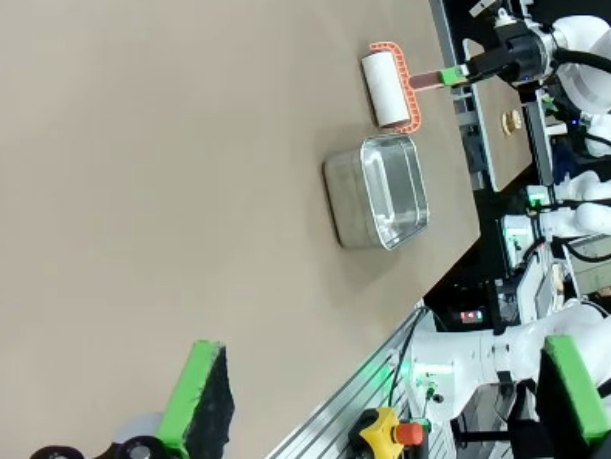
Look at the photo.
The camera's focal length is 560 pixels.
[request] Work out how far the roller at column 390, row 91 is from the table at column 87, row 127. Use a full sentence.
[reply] The segment joining the roller at column 390, row 91 and the table at column 87, row 127 has a length of 48.8 cm.
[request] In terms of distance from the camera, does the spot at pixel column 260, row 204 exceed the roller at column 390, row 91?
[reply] no
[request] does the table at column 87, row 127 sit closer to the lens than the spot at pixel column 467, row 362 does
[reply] yes
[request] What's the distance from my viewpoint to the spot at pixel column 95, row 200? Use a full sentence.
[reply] Relative to the camera, the spot at pixel column 95, row 200 sits at a depth of 35.2 cm.
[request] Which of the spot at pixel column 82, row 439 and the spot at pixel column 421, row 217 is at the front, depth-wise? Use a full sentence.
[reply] Of the spot at pixel column 82, row 439 and the spot at pixel column 421, row 217, nearest the camera position is the spot at pixel column 82, row 439.
